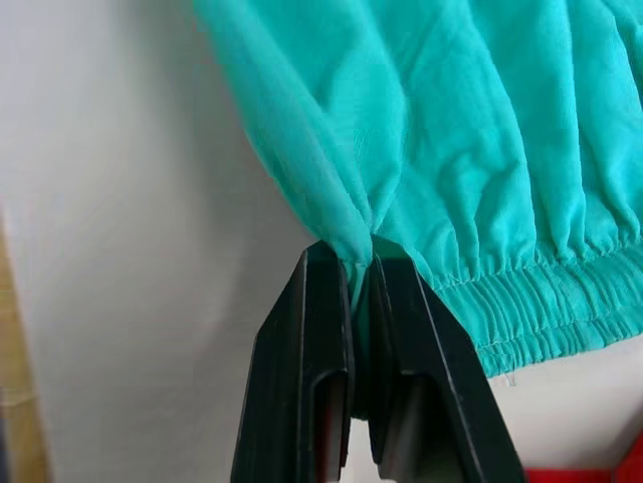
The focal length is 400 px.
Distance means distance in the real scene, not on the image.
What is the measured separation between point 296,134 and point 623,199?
0.356 ft

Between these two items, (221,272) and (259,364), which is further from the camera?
(221,272)

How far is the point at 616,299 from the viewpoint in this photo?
0.115m

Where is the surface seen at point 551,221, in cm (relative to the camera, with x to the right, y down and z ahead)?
(7.0, -0.5, 11.8)

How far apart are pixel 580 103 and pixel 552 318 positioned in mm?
74

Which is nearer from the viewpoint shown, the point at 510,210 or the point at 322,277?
the point at 322,277

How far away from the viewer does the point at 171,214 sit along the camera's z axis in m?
0.110

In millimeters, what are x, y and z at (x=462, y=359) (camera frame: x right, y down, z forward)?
(22, 19, 61)

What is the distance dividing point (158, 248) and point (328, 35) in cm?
7.4

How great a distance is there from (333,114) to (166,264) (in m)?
0.061

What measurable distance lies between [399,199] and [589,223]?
65 millimetres

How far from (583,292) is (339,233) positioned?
84mm

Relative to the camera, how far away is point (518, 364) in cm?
10.8

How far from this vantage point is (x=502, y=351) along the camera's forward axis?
0.106m

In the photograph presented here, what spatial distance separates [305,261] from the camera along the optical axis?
0.240ft

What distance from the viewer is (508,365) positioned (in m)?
0.107

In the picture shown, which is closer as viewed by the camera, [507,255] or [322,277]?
[322,277]

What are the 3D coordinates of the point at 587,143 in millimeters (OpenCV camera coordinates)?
(88, -31, 128)

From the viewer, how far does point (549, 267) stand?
0.383ft

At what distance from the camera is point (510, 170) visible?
11.5 centimetres

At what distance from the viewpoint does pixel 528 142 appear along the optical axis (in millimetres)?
123
